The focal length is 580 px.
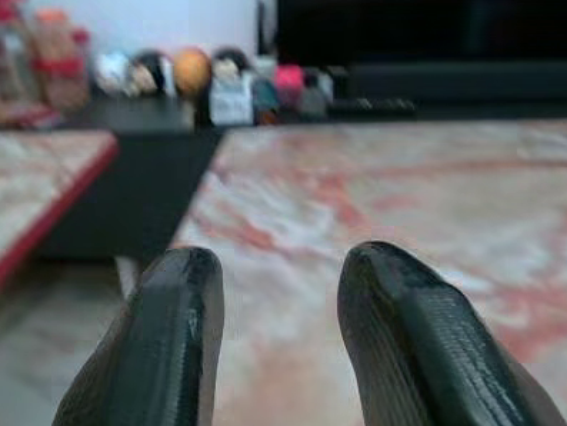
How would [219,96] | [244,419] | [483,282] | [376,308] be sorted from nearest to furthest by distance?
[376,308]
[244,419]
[483,282]
[219,96]

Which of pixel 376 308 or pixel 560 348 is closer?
pixel 376 308

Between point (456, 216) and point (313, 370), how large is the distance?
0.794ft

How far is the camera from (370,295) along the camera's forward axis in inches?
3.34

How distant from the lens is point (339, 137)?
29.94 inches

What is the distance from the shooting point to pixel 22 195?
634 mm

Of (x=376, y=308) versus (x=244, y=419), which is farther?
(x=244, y=419)

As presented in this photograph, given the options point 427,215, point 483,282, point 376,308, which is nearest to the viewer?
point 376,308

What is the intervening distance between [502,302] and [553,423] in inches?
14.82

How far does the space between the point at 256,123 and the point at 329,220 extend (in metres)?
0.805

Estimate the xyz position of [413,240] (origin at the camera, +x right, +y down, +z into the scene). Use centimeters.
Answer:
(10.8, 2.4, 50.1)

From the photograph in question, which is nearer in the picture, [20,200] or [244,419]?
[244,419]

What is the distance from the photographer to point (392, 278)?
0.273 ft

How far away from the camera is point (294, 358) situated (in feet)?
1.219

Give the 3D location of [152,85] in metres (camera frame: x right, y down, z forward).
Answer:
(-0.365, -0.352, 1.595)

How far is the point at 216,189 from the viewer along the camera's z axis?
62.3cm

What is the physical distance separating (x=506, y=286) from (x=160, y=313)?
15.91 inches

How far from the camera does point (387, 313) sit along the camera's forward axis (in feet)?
0.253

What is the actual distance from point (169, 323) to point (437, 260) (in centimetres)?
42.3

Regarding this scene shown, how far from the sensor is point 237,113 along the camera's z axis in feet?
4.305

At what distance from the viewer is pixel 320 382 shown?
13.85 inches

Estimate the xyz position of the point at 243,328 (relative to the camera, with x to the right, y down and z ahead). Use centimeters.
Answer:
(-2.8, 8.0, 40.2)
